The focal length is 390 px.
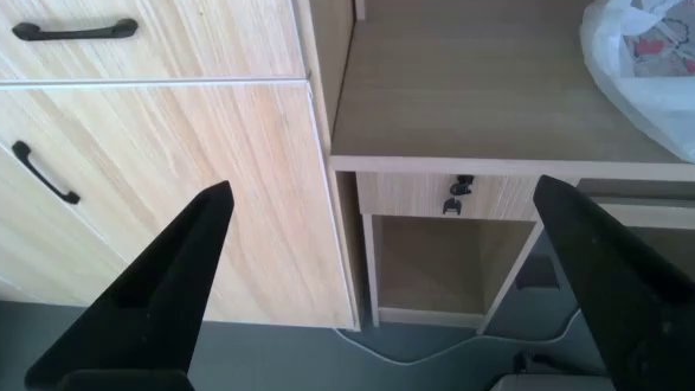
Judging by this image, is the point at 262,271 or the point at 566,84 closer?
the point at 566,84

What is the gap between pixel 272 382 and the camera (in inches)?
38.49

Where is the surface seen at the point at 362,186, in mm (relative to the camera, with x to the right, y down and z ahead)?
(21, -11, 524)

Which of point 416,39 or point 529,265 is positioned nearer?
point 416,39

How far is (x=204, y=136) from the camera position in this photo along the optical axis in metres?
0.468

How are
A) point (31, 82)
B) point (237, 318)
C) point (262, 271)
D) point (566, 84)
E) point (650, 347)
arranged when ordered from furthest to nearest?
point (237, 318)
point (262, 271)
point (566, 84)
point (31, 82)
point (650, 347)

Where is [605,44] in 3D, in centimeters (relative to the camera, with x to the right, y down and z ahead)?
(30.5, -17.8, 45.7)

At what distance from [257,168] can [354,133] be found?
0.135 metres

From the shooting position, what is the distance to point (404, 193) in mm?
526

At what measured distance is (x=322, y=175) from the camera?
19.84 inches

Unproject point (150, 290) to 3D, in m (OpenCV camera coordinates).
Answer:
(-0.046, 0.022, 0.088)

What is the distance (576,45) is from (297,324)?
31.74 inches

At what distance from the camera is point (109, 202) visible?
601 millimetres

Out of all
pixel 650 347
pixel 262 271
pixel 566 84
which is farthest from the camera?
pixel 262 271

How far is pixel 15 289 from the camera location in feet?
3.239

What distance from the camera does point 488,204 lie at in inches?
20.80

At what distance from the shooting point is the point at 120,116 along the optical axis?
456 mm

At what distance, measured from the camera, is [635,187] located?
0.494m

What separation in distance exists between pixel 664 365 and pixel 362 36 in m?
0.634

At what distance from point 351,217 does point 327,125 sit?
21.6 centimetres

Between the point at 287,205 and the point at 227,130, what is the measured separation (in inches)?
5.90

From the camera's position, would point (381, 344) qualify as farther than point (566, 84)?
Yes

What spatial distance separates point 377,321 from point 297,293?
0.969 feet
